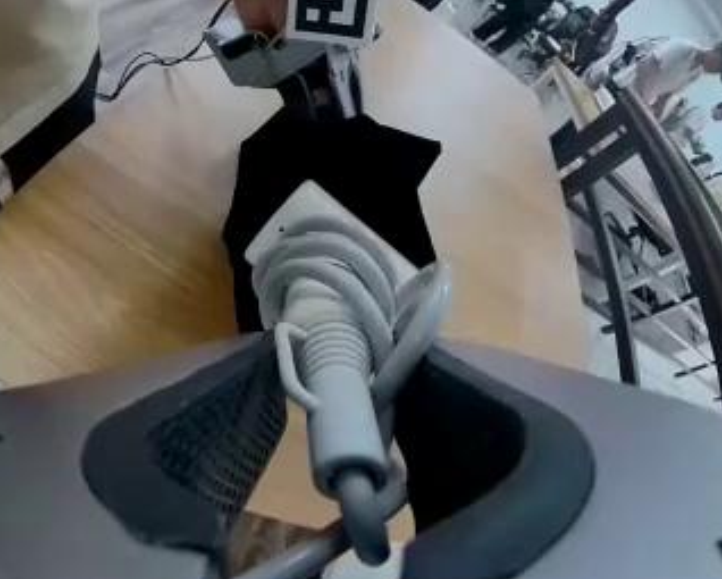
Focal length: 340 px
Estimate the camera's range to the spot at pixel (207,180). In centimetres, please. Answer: I'd say 32.9 centimetres.
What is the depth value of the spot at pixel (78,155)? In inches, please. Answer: 10.1 inches or so.
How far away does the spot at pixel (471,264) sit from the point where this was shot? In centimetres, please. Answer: Close to 49.3 centimetres.
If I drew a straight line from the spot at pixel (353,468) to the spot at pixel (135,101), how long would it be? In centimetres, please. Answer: Roughly 41.0 centimetres.
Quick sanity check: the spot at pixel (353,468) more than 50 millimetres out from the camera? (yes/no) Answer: Yes.
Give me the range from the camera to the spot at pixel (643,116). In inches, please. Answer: Looks like 26.8 inches.
